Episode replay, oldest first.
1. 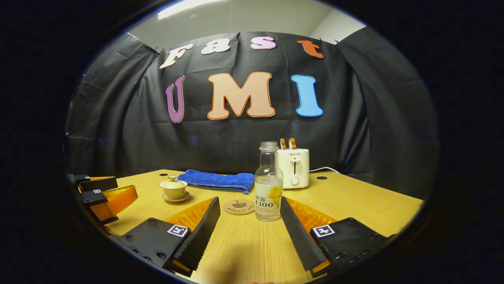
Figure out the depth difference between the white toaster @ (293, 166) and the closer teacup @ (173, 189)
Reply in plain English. Around 13.7 cm deeper.
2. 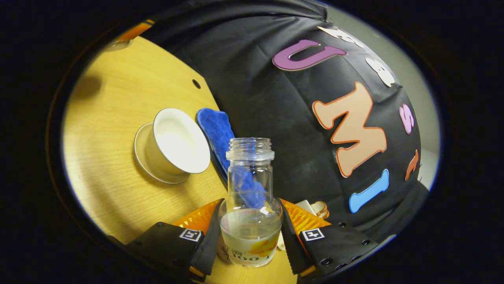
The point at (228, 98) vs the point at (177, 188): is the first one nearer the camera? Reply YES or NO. NO
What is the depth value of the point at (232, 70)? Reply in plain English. 46.0 cm or so.
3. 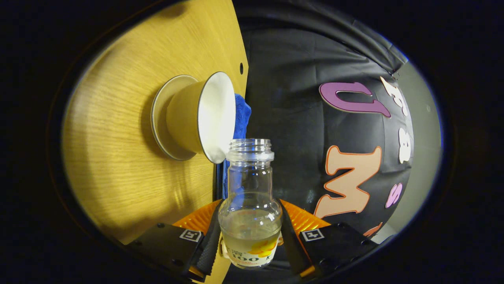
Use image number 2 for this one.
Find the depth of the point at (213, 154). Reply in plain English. 32.7 cm, roughly.
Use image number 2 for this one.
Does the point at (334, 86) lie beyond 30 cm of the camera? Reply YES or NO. YES
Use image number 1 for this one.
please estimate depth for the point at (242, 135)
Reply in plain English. Around 70.4 cm.
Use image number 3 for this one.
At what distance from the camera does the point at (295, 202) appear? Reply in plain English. I'd say 47.0 cm.
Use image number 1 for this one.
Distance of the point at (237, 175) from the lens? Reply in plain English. 58.2 cm.
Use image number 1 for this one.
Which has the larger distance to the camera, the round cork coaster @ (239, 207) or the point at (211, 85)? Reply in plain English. The point at (211, 85), it's more distant.
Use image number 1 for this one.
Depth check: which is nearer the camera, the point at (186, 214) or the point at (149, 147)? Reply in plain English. Going with the point at (186, 214).
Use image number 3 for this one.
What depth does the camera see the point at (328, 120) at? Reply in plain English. The camera is 47.1 cm from the point at (328, 120).
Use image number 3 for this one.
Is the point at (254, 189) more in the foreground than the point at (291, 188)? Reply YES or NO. YES
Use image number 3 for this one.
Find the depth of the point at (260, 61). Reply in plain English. Approximately 50.3 cm.
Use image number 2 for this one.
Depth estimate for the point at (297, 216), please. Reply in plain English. Close to 9.7 cm.
